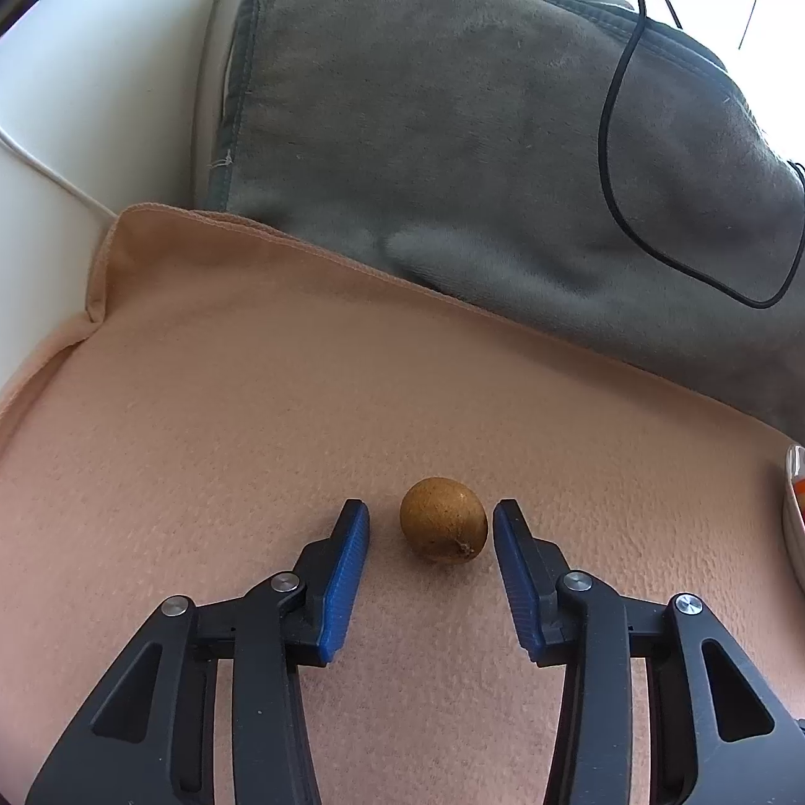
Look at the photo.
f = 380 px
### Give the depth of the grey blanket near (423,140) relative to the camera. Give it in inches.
roughly 6.0 in

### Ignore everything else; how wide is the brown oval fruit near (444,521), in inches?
roughly 1.0 in

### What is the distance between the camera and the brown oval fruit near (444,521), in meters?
roughly 0.108 m

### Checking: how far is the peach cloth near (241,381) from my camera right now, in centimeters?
roughly 14.1 cm

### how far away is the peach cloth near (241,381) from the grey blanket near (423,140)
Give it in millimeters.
roughly 141 mm

